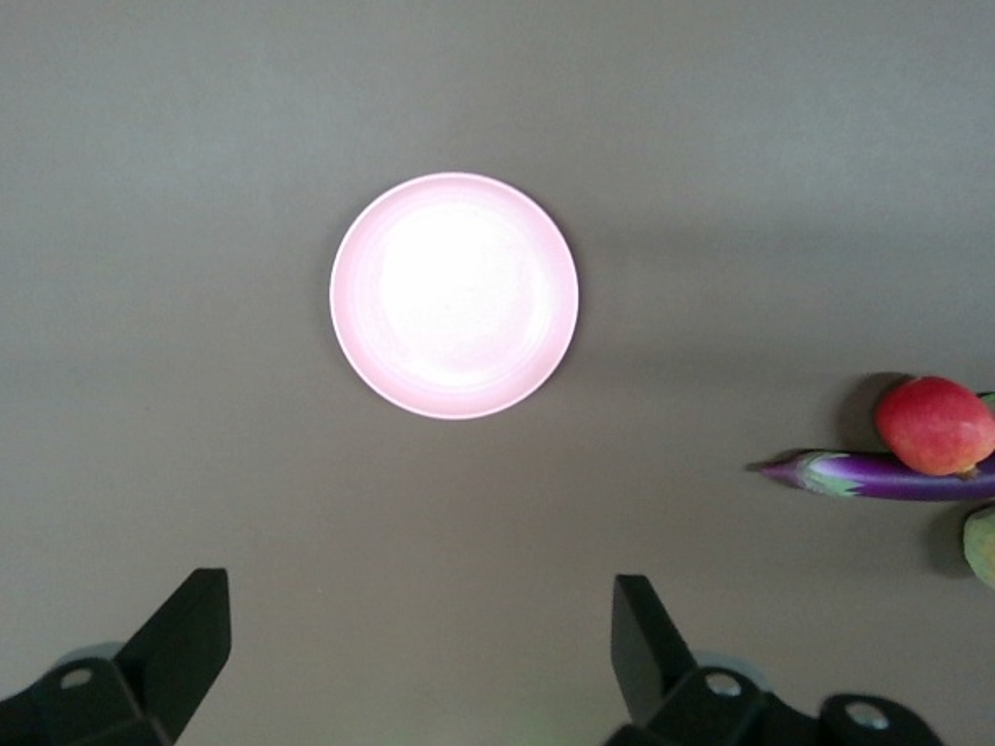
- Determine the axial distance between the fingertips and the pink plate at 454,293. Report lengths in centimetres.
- about 39 cm
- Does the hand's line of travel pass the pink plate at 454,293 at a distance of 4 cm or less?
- no
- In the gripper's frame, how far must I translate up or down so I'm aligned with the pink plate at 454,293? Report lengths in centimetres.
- up by 9 cm
